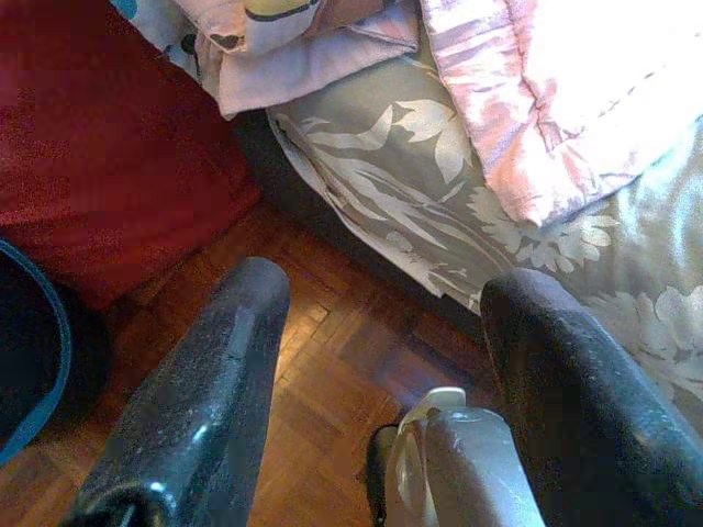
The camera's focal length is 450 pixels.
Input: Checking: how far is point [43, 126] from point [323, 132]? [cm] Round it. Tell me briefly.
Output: The Euclidean distance from point [43, 126] to point [323, 132] measures 28 centimetres.
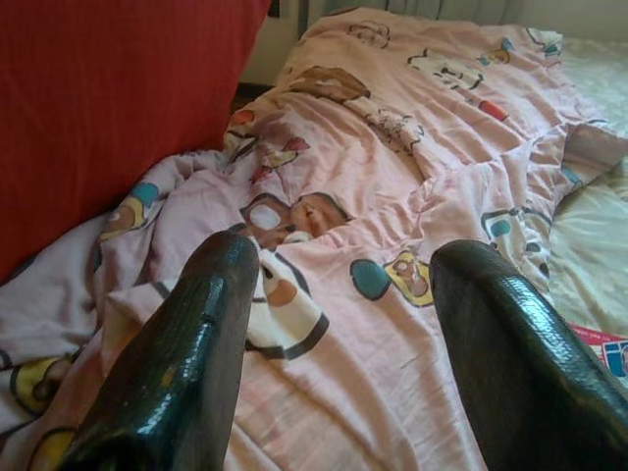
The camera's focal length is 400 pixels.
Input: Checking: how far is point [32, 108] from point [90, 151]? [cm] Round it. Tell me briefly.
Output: The Euclidean distance from point [32, 108] to point [90, 151] measures 9 centimetres.
